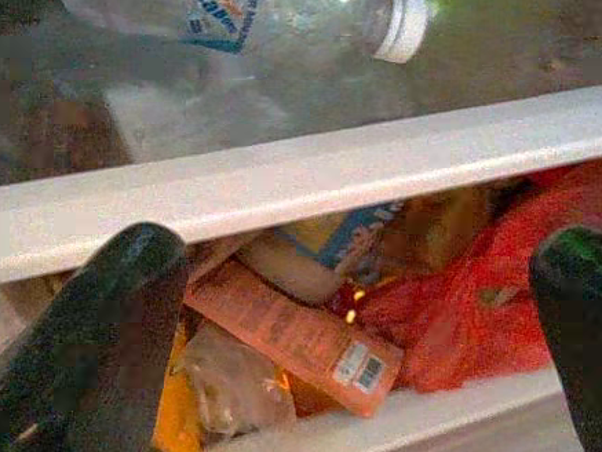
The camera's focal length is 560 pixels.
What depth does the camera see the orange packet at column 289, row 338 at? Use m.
0.349 metres.
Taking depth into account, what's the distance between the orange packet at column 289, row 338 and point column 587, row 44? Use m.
0.246 metres.
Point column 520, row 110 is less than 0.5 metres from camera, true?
Yes.
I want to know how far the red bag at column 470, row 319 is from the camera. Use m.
0.361 metres.
